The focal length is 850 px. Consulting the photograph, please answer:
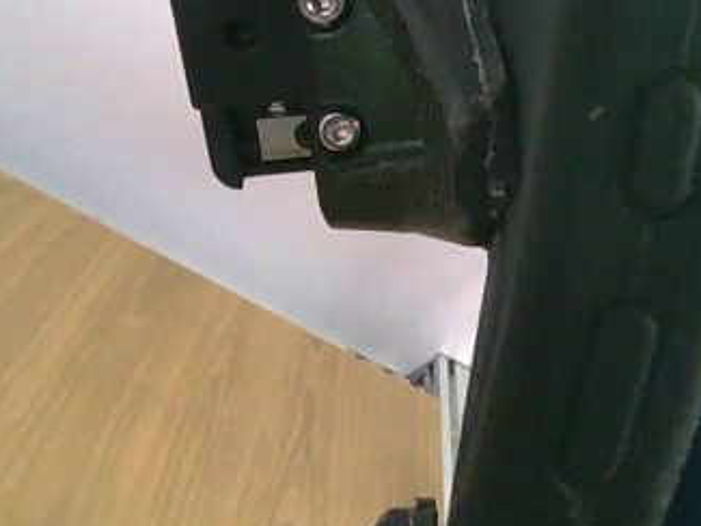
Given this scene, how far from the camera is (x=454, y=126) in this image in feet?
0.24

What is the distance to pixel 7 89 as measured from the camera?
2.395 ft

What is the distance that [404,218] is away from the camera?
133 millimetres

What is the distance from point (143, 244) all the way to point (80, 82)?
14.1cm

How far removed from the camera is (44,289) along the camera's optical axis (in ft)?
2.04

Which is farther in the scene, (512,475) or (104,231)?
(104,231)

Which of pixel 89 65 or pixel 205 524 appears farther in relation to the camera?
pixel 89 65

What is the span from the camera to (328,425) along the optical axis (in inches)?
26.31

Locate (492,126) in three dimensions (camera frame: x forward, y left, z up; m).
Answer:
(0.073, -0.013, 0.012)

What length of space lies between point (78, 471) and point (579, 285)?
511 mm

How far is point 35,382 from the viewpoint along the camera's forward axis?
0.55 meters

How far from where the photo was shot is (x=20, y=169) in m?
0.76

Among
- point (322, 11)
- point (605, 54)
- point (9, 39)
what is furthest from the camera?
point (9, 39)

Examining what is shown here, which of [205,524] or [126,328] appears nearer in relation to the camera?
[205,524]

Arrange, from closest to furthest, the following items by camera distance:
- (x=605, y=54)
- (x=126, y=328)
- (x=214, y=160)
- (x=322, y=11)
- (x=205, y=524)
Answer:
(x=605, y=54)
(x=322, y=11)
(x=214, y=160)
(x=205, y=524)
(x=126, y=328)

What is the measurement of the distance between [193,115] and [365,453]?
0.31 metres

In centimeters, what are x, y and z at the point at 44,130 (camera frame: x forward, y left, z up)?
(74.4, 25.1, 11.1)

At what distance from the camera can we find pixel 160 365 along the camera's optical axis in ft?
2.04

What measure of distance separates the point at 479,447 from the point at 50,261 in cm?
63.2

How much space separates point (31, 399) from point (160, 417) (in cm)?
8.2

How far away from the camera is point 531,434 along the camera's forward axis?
54 mm

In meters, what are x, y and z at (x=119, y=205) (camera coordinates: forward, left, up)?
(0.772, 0.197, 0.050)

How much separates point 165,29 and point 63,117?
0.12 metres
